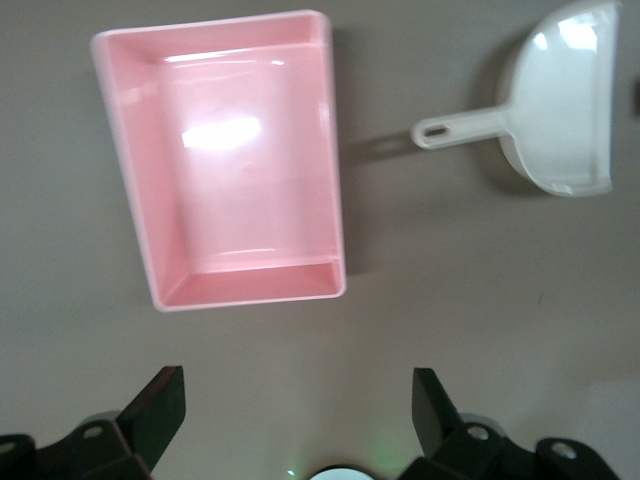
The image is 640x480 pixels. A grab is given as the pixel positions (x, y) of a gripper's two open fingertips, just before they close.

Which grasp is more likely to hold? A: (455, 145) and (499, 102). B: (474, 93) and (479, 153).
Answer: B

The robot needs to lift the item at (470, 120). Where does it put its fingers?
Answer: [[463, 106], [464, 147]]

